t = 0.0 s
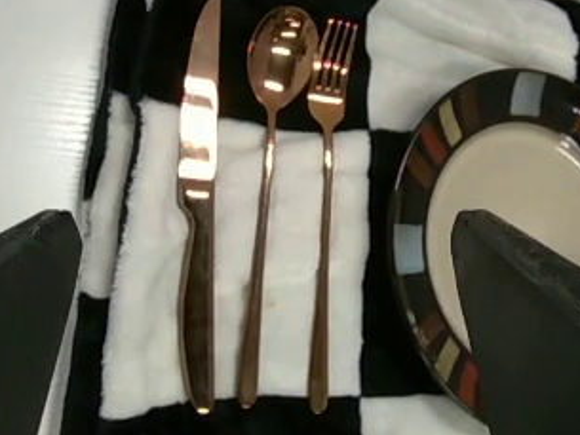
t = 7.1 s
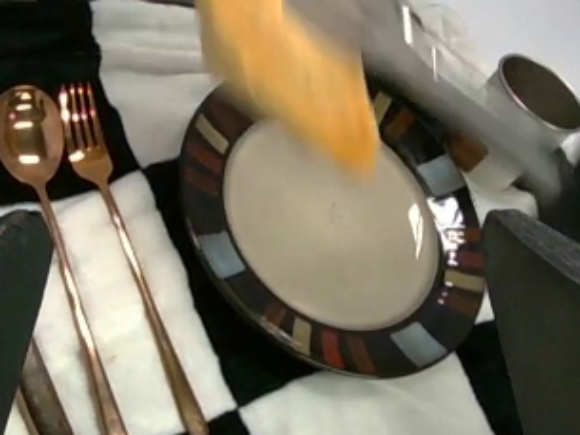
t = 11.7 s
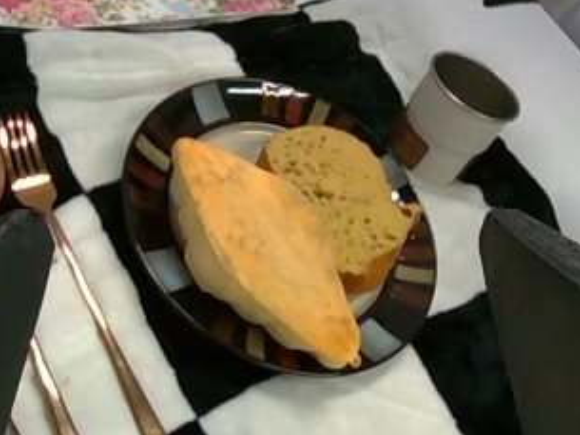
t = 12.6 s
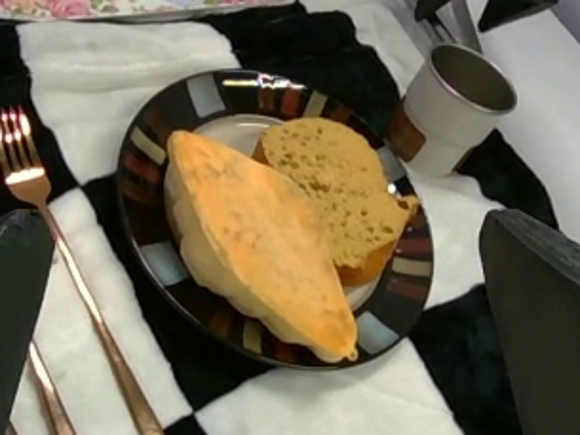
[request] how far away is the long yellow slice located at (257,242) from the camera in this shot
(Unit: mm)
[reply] 419 mm
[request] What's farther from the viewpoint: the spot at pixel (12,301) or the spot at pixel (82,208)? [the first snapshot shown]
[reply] the spot at pixel (82,208)
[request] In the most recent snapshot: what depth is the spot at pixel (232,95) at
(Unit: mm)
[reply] 518 mm
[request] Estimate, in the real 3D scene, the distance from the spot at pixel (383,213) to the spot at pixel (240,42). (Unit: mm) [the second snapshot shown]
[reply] 189 mm
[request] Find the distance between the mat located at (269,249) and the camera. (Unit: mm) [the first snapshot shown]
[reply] 391 mm
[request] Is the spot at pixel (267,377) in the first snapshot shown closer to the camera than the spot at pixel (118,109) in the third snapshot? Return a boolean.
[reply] true
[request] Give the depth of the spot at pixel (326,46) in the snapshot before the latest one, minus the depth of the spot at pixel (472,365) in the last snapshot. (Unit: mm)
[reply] 115 mm
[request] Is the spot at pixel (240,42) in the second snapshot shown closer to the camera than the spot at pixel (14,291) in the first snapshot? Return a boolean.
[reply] false
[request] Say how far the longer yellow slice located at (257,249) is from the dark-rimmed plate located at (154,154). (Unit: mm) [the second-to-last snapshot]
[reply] 99 mm
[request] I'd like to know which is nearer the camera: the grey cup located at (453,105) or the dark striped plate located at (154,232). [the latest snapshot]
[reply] the dark striped plate
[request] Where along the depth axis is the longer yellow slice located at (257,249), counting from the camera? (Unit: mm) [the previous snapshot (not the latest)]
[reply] 421 mm
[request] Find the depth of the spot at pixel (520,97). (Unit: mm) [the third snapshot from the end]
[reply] 554 mm
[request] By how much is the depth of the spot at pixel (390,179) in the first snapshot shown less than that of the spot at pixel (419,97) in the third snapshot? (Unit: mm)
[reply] 134 mm
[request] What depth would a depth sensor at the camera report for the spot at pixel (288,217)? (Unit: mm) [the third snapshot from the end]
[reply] 470 mm
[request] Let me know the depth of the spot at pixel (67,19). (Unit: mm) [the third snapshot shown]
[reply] 533 mm
